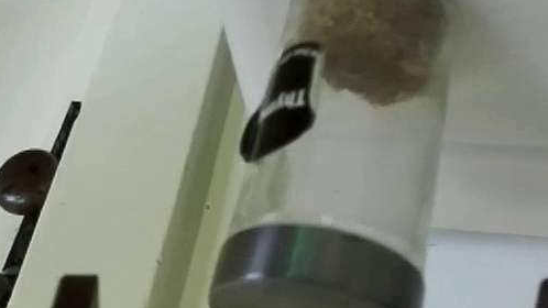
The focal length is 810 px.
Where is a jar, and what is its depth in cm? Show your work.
Pixel: (358, 140)
Endpoints: (239, 146), (437, 171)
Apparent size = sqrt((437 - 239)^2 + (171 - 146)^2) = 200 px
Real size ≈ 4.6 cm
Distance = focal length * real size / apparent size = 810 * 4.6 / 200 = 18.6 cm
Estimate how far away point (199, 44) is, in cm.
56.5
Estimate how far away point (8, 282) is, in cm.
60.9
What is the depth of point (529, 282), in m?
0.316
